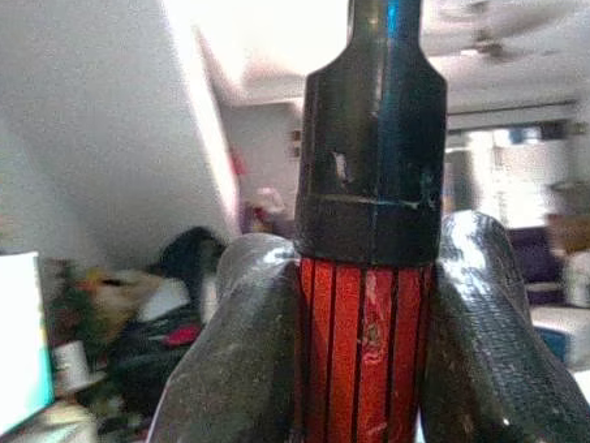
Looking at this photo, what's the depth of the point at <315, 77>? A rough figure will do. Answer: 8 cm
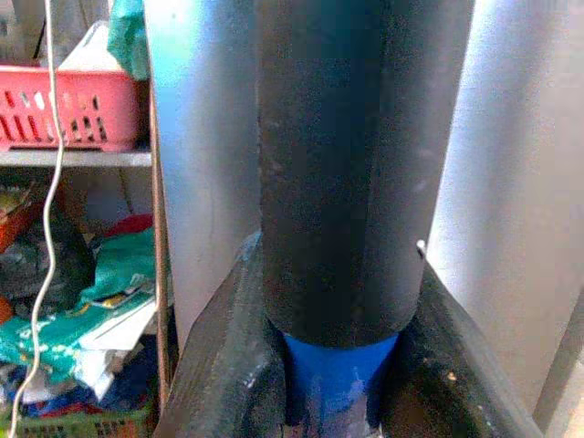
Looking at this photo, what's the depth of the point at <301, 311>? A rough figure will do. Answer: 6 cm
